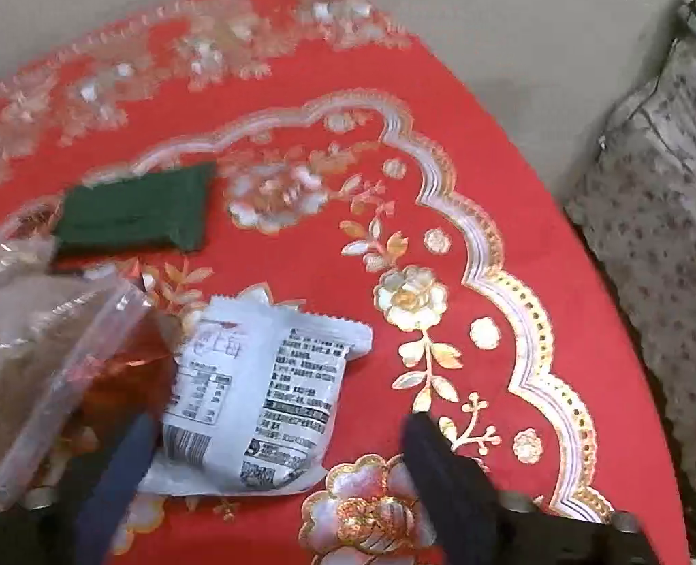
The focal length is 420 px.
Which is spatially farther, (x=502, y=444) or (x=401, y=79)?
(x=401, y=79)

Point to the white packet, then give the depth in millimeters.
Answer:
(259, 401), 119 millimeters

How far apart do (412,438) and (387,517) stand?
34mm

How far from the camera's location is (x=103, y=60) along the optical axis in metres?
0.304

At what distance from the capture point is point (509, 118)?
2.395 ft

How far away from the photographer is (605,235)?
900 millimetres

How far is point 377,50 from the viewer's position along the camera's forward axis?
262 mm

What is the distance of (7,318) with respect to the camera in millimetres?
108

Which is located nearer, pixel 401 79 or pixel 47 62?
pixel 401 79

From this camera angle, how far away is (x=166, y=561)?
111 mm

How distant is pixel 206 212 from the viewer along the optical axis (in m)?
0.188

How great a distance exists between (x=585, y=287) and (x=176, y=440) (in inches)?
6.66

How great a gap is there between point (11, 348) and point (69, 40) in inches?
19.06

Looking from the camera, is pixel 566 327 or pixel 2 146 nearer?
pixel 566 327

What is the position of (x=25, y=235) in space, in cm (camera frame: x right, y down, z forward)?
(-17.0, -2.9, 17.5)

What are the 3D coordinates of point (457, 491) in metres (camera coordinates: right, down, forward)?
(0.026, 0.045, 0.083)

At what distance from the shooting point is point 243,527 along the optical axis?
119 mm

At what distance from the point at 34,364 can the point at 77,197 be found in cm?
11.9
